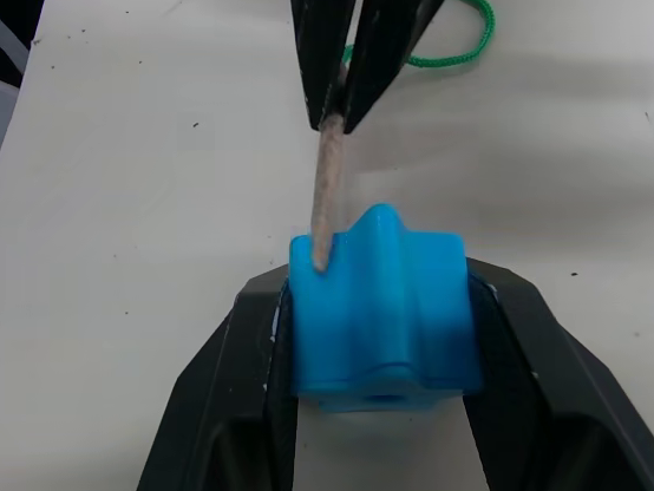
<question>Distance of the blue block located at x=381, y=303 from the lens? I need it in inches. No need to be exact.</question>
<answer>Looks like 3 in.</answer>
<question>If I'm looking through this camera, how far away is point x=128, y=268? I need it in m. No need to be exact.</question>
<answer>Maybe 0.10 m.</answer>
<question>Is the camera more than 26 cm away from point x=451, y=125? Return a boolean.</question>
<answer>False</answer>
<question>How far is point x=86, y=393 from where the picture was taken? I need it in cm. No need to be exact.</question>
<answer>9 cm from the camera.</answer>
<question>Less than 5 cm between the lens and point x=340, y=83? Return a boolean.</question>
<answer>False</answer>
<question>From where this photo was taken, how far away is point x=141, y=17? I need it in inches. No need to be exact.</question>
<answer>I'd say 5 in.</answer>
